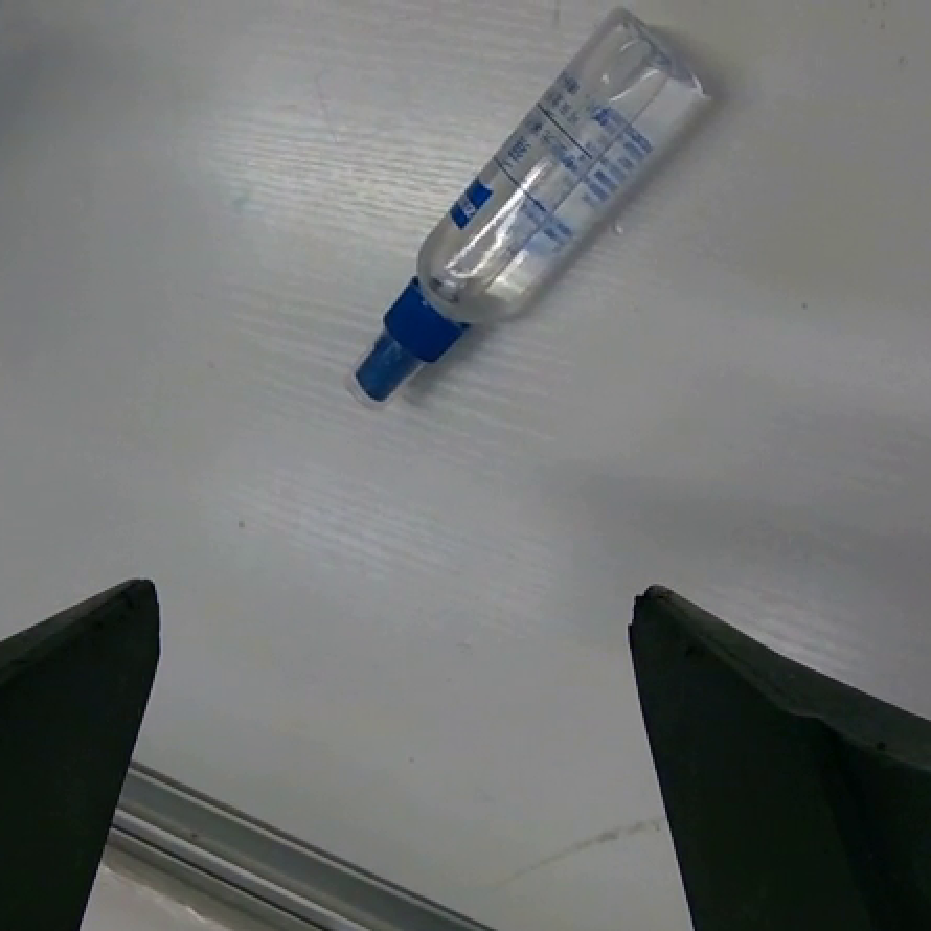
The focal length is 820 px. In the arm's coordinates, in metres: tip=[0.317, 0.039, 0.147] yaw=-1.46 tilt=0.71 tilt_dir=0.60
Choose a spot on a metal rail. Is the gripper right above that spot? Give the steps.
Metal rail: pixel (262, 881)
Going straight down, the gripper lands at: (560, 459)
Error right in the picture ~ -0.131 m
Error up in the picture ~ -0.212 m
Picture right, in the arm's axes = (cos(yaw), sin(yaw)) = (cos(-1.46), sin(-1.46)) = (0.111, -0.994)
Picture up, in the arm's axes = (-sin(yaw), cos(yaw)) = (0.994, 0.111)
Move = error right * picture right + error up * picture up = -0.131 * (0.111, -0.994) + (-0.212) * (0.994, 0.111) = (-0.225, 0.107) m
Goal = tip + move = (0.317, 0.039) + (-0.225, 0.107) = (0.092, 0.146) m
Length of the move = sqrt((-0.225)**2 + 0.107**2) = 0.249 m
Lined up (within 0.02 m)? 0.249 >= 0.02, so no
